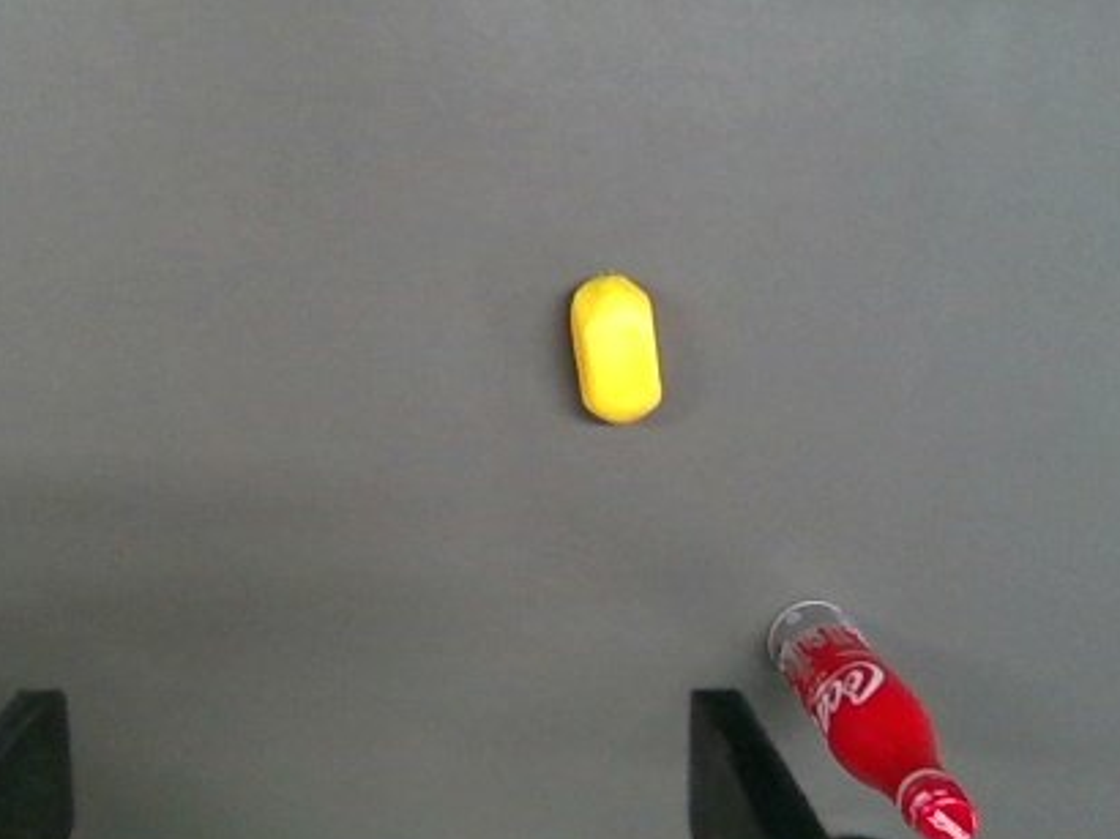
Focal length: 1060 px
Query: What's the minimum gripper opening that fits around the coke bottle?
1: 5.2 cm
2: 47.9 cm
3: 10.8 cm
4: 22.8 cm
Result: 1
Query: What depth would a depth sensor at the camera report for the coke bottle?
1: 78.3 cm
2: 51.1 cm
Result: 2
